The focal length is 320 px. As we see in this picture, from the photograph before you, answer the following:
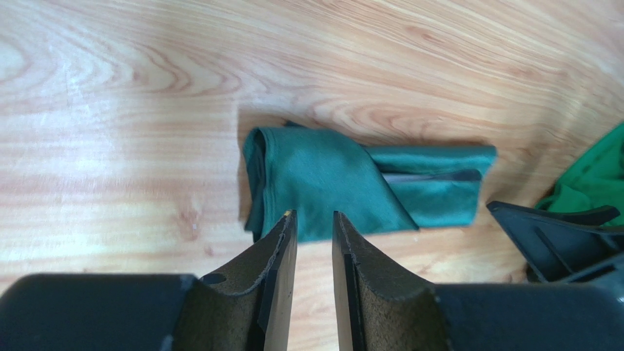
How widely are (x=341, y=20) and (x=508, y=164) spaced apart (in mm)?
274

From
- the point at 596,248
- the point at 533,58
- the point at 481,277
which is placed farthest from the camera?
the point at 481,277

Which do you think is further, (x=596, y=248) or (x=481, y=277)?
(x=481, y=277)

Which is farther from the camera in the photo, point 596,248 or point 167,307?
point 596,248

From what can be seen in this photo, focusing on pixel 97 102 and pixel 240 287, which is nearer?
pixel 240 287

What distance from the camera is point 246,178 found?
0.223 m

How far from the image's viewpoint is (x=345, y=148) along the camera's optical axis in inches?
8.69

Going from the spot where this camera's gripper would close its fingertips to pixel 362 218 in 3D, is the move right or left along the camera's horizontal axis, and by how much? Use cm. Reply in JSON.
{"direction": "right", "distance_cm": 3.8}

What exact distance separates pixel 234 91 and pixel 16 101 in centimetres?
10.5

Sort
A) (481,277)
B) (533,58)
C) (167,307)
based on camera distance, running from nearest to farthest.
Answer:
(167,307) < (533,58) < (481,277)

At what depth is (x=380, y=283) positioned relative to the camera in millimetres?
71

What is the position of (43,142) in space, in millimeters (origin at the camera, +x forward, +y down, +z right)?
(162, -19, -142)

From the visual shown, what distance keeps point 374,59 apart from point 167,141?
0.151 m

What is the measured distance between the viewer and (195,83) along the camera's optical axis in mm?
182

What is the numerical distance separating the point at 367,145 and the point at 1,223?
23.5cm

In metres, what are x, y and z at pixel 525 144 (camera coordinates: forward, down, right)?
(0.362, -0.040, 0.242)

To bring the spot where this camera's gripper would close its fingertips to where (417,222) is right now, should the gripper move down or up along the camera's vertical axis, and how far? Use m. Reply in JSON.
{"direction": "down", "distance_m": 0.022}

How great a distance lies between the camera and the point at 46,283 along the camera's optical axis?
0.032 meters

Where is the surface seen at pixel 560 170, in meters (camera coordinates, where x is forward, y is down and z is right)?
(0.428, -0.011, 0.334)

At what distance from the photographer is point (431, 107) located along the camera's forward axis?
272 millimetres

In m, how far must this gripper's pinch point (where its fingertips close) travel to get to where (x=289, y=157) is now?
0.064

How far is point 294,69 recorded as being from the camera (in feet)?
0.672

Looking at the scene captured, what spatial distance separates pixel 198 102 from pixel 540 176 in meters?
0.428

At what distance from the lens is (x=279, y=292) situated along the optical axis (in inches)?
2.99

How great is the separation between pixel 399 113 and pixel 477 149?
10.1cm

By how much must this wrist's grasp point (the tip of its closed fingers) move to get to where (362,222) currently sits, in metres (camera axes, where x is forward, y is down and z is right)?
(0.114, 0.017, 0.039)

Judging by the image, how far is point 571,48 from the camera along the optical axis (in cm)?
32.3
